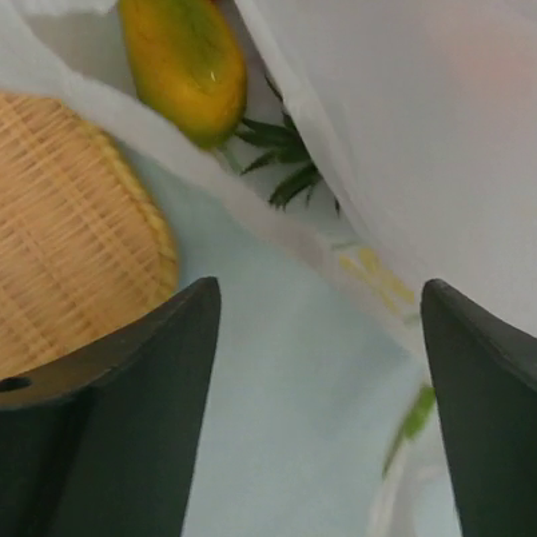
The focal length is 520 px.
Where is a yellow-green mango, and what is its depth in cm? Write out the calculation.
Pixel: (182, 54)
Edges: (134, 77), (238, 45)
Size in the image = √((238 − 134)² + (77 − 45)²) = 109 px
Physical size ≈ 6.2 cm
Distance from the camera = focal length × physical size ÷ size in the image = 520 × 6.2 ÷ 109 = 29.6 cm
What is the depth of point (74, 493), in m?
0.067
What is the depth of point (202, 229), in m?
0.332
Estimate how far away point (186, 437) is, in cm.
11.8
